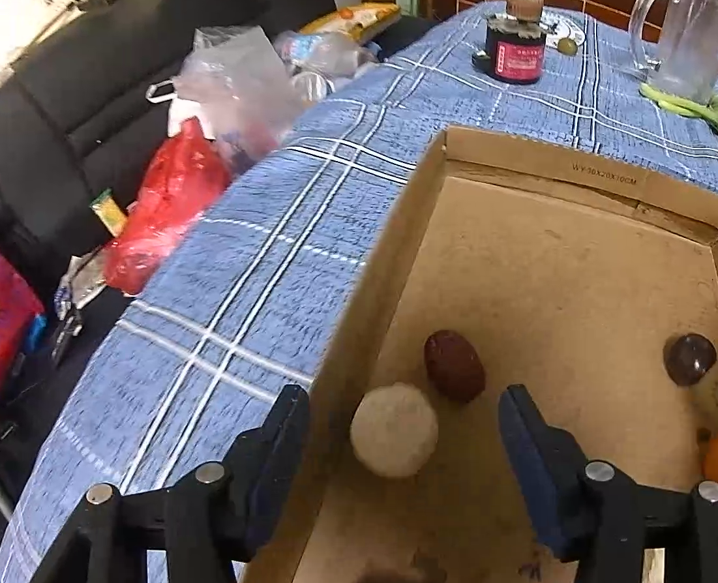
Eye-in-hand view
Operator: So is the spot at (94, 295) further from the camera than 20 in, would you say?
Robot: yes
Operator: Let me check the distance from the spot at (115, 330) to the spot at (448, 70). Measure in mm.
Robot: 343 mm
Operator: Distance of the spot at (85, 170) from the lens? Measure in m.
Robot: 0.709 m
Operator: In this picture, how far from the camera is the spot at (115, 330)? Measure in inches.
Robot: 8.1 in
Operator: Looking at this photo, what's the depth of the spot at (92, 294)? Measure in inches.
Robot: 25.8 in
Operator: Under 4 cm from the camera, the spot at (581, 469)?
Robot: no
